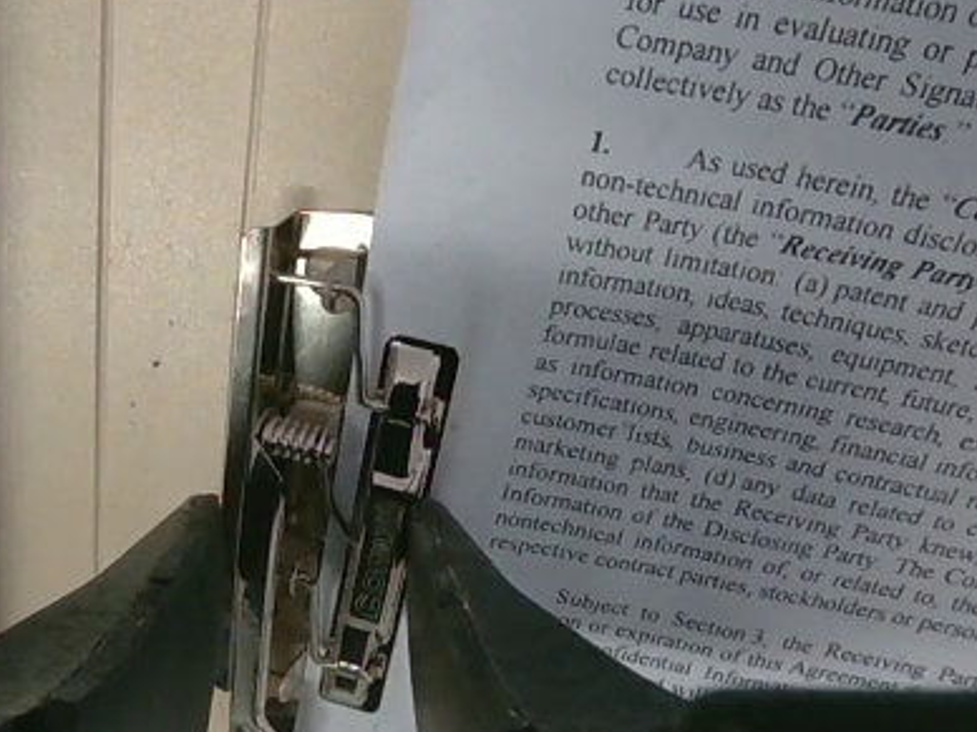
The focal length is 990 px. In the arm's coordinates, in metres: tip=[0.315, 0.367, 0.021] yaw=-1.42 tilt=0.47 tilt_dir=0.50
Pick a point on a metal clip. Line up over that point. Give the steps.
Metal clip: pixel (310, 436)
Spot straight below the gripper: (314, 525)
Gap right in the image ≈ 0.000 m
Gap up in the image ≈ 0.016 m
Image right, in the arm's axes = (cos(yaw), sin(yaw)) = (cos(-1.42), sin(-1.42)) = (0.150, -0.989)
Image up, in the arm's axes = (-sin(yaw), cos(yaw)) = (0.989, 0.150)
Move = gap right * image right + gap up * image up = 0.000 * (0.150, -0.989) + 0.016 * (0.989, 0.150) = (0.016, 0.002) m
Target = tip + move = (0.315, 0.367) + (0.016, 0.002) = (0.331, 0.369) m
Distance to move = sqrt(0.016^2 + 0.002^2) = 0.016 m
Lined up already (within 0.02 m)? 0.016 < 0.02, so yes
